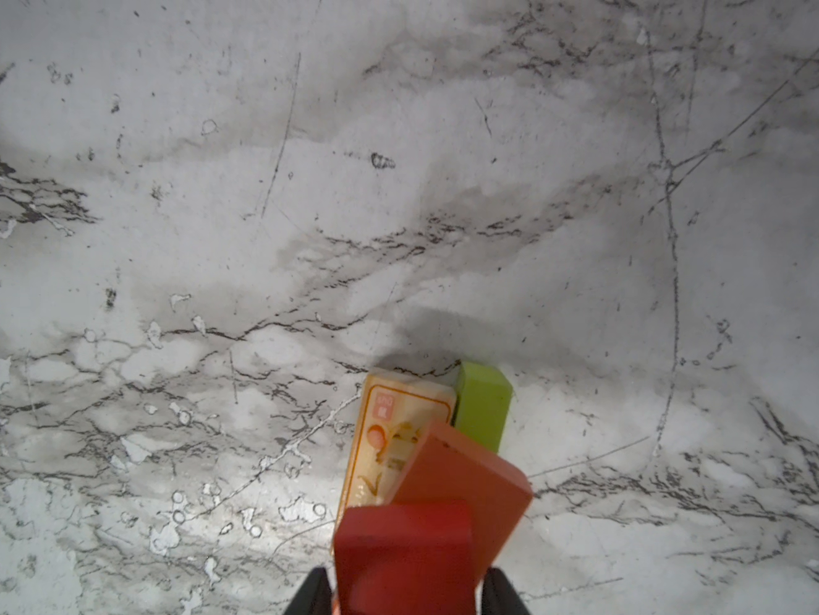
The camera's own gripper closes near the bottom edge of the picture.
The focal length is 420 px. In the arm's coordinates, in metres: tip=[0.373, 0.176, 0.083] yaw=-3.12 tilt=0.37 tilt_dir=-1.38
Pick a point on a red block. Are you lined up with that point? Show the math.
Red block: pixel (405, 611)
Spot straight below the gripper: (404, 593)
Gap right in the picture ~ 0.001 m
Gap up in the picture ~ 0.001 m
Picture right, in the arm's axes = (cos(yaw), sin(yaw)) = (cos(-3.12), sin(-3.12)) = (-1.000, -0.022)
Picture up, in the arm's axes = (-sin(yaw), cos(yaw)) = (0.022, -1.000)
Move = gap right * picture right + gap up * picture up = 0.001 * (-1.000, -0.022) + 0.001 * (0.022, -1.000) = (-0.001, -0.001) m
Target = tip + move = (0.373, 0.176) + (-0.001, -0.001) = (0.372, 0.175) m
Distance to move = sqrt((-0.001)**2 + (-0.001)**2) = 0.001 m
Lined up (within 0.02 m)? 0.001 < 0.02, so yes
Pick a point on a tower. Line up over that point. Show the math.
Tower: pixel (465, 489)
Spot straight below the gripper: (404, 593)
Gap right in the picture ~ 0.014 m
Gap up in the picture ~ 0.020 m
Picture right, in the arm's axes = (cos(yaw), sin(yaw)) = (cos(-3.12), sin(-3.12)) = (-1.000, -0.022)
Picture up, in the arm's axes = (-sin(yaw), cos(yaw)) = (0.022, -1.000)
Move = gap right * picture right + gap up * picture up = 0.014 * (-1.000, -0.022) + 0.020 * (0.022, -1.000) = (-0.014, -0.020) m
Target = tip + move = (0.373, 0.176) + (-0.014, -0.020) = (0.359, 0.156) m
Distance to move = sqrt((-0.014)**2 + (-0.020)**2) = 0.024 m
Lined up before the move (within 0.02 m)? 0.024 >= 0.02, so no
